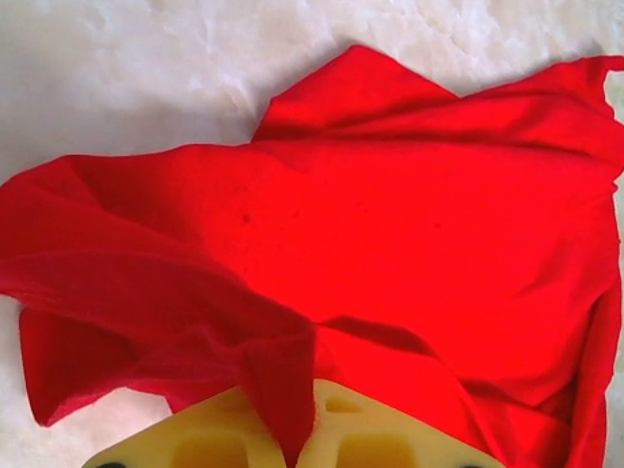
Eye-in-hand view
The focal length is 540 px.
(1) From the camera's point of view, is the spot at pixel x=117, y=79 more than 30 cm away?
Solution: No.
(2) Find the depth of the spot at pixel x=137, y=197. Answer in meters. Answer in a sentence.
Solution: From the viewpoint of this photo, the spot at pixel x=137, y=197 is 0.206 m away.
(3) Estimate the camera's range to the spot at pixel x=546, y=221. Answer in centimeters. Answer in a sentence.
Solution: The spot at pixel x=546, y=221 has a depth from the camera of 35.2 cm.
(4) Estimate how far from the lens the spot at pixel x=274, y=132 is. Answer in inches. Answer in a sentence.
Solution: The estimated depth of the spot at pixel x=274, y=132 from the camera is 10.0 in.
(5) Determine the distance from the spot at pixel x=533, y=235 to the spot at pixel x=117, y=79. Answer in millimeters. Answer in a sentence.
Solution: The distance separating the spot at pixel x=533, y=235 and the spot at pixel x=117, y=79 is roughly 265 mm.
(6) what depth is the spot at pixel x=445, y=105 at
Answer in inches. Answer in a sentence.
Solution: The camera is separated from the spot at pixel x=445, y=105 by 12.1 in.
